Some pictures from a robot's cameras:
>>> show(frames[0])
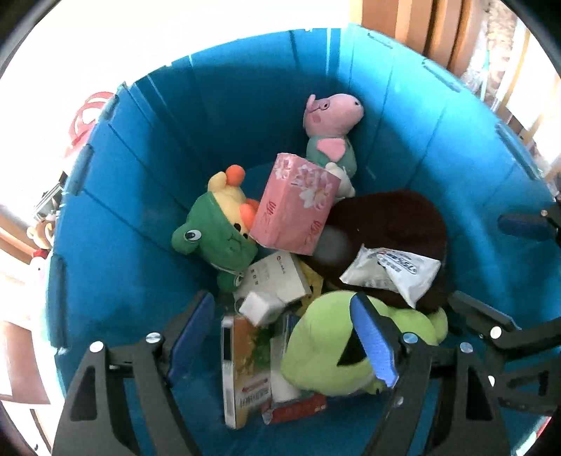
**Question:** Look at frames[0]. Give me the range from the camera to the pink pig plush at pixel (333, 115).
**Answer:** 30.9 cm

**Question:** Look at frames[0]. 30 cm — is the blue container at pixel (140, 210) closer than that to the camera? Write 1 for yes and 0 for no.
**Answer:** 1

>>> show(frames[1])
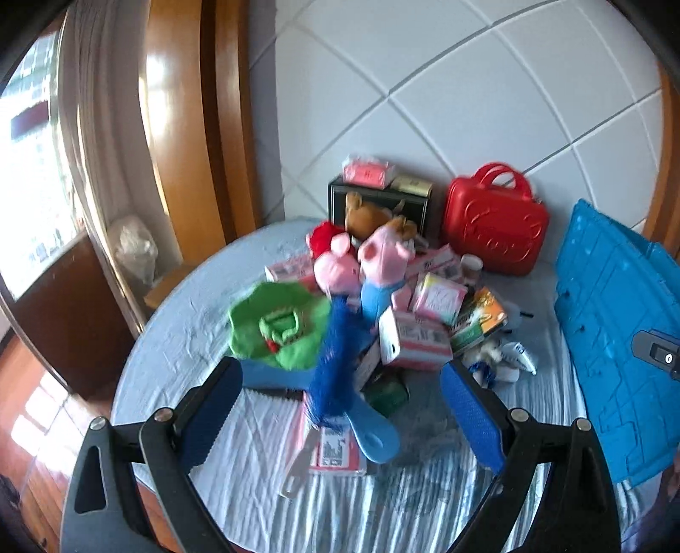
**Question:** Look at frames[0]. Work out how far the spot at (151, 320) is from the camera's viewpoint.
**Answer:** 16.7 cm

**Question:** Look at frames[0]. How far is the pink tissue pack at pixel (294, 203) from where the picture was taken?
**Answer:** 25.5 cm

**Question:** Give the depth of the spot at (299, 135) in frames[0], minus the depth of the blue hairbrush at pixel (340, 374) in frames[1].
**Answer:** 5.8 cm

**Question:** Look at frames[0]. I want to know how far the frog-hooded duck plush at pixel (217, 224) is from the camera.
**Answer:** 25.4 cm

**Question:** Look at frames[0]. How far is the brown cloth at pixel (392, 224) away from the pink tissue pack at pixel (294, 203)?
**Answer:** 12.8 cm

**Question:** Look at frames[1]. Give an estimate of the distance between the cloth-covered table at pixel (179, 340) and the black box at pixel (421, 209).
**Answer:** 65.9 cm

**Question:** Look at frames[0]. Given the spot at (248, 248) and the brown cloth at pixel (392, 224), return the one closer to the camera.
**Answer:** The brown cloth at pixel (392, 224)

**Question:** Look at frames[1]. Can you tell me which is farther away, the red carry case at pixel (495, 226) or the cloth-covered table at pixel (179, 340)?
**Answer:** The red carry case

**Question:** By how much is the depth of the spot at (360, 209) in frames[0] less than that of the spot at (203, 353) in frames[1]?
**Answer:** 17.7 cm

